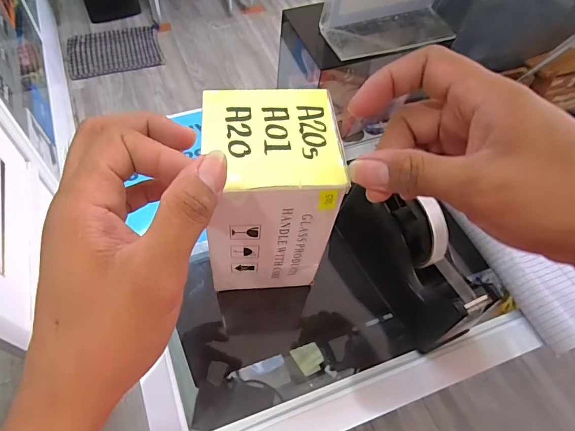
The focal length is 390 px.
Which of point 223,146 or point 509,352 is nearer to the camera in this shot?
point 223,146

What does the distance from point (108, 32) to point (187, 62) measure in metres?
0.514

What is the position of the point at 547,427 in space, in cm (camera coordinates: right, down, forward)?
(82.8, 68.0, 132.2)

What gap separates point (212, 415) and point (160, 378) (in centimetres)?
22.3

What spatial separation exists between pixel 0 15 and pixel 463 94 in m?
1.455

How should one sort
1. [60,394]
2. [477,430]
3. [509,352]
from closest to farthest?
[60,394]
[509,352]
[477,430]

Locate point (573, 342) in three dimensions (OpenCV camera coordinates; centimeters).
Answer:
(25.7, 11.5, 37.4)

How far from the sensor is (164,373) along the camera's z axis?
34.8 centimetres

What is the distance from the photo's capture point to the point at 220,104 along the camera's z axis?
0.284 metres

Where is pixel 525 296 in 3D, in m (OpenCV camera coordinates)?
(0.226, 0.078, 0.393)

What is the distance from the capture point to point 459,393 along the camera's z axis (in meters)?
1.394

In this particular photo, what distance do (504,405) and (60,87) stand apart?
7.513ft

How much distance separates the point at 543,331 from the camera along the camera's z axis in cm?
38.4

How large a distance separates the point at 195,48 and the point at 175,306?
216.9 cm

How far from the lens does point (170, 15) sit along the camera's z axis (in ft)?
7.081

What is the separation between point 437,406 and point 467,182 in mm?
1414

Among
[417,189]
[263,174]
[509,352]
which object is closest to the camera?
[417,189]

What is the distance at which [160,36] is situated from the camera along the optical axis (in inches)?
82.88

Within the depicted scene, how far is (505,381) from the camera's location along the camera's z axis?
1.416m

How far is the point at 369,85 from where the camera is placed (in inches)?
8.82

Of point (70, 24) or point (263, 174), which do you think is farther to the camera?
point (70, 24)

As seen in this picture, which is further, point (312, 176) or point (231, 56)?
point (231, 56)

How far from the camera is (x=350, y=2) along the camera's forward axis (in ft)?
1.249
